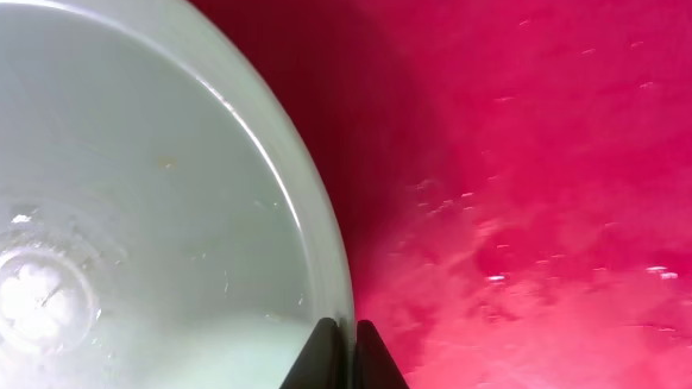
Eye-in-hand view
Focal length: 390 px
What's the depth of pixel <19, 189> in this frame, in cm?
From where the picture was taken, pixel <19, 189> is about 11.3 centimeters away.

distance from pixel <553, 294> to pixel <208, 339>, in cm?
As the crow flies, pixel <553, 294> to pixel <208, 339> is 10.0 centimeters.

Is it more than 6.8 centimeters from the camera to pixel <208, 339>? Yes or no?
Yes.

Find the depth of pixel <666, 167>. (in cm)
From where the picture was taken, pixel <666, 167> is about 9.7 centimeters away.

